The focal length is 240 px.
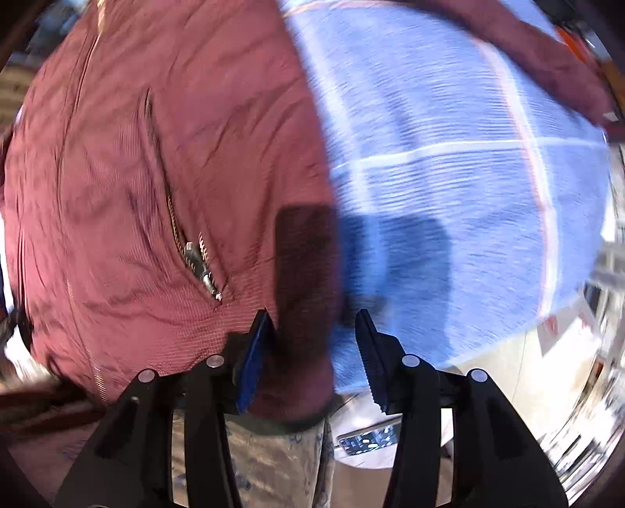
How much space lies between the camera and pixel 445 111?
7.9 centimetres

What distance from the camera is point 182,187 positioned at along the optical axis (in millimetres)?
113

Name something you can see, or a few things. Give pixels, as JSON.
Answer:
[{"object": "jacket", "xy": [156, 156]}, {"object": "pocket zipper", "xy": [195, 258]}, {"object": "cloth", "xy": [449, 176]}]

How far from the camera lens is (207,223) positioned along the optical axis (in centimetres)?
11.6
